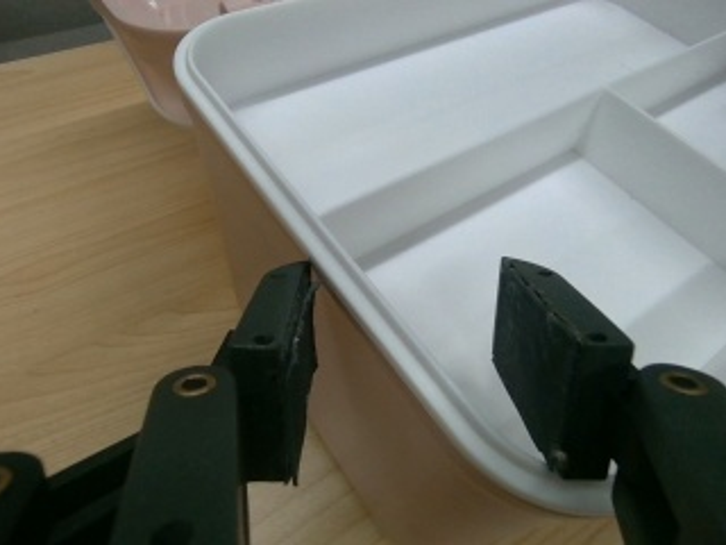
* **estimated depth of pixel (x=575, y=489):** 7 centimetres
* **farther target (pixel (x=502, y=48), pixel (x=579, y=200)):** pixel (x=502, y=48)
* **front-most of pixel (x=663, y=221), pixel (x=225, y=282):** pixel (x=663, y=221)
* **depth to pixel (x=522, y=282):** 8 centimetres
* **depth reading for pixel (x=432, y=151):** 17 centimetres
